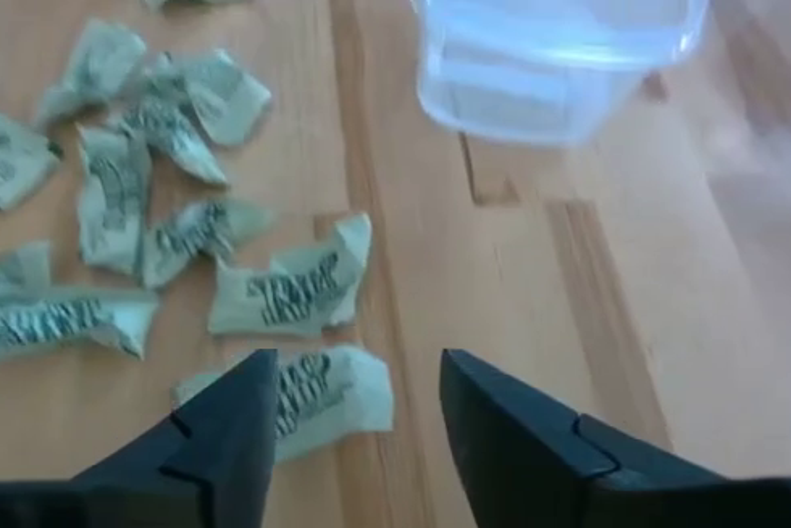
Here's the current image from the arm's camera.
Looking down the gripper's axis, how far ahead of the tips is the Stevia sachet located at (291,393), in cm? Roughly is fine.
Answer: about 3 cm
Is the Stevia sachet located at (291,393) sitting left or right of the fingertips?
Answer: left
